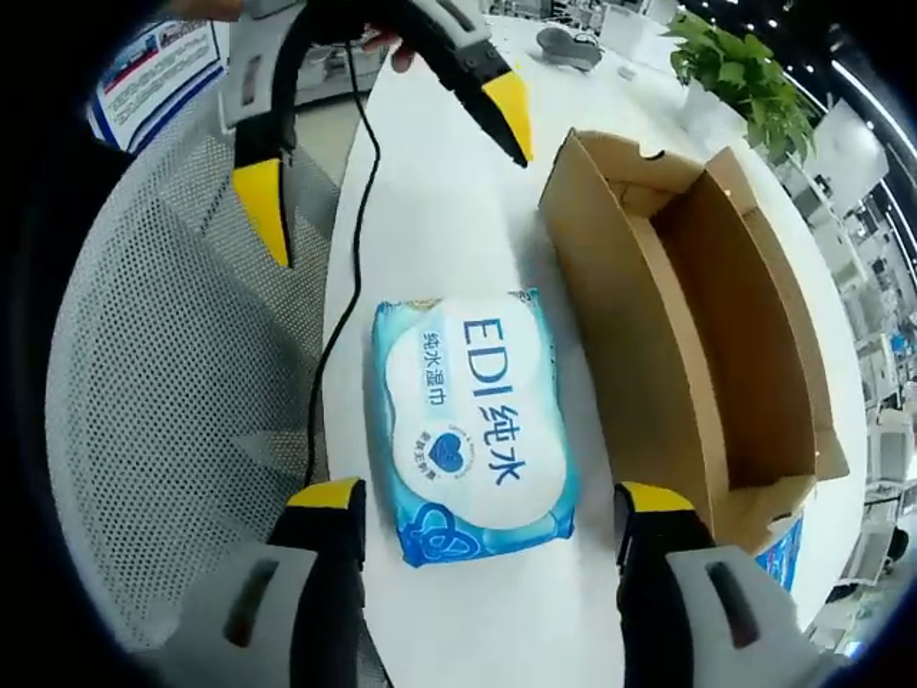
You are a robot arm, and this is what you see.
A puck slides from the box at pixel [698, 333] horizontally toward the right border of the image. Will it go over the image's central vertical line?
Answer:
no
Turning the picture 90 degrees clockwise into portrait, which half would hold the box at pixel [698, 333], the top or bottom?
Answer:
bottom
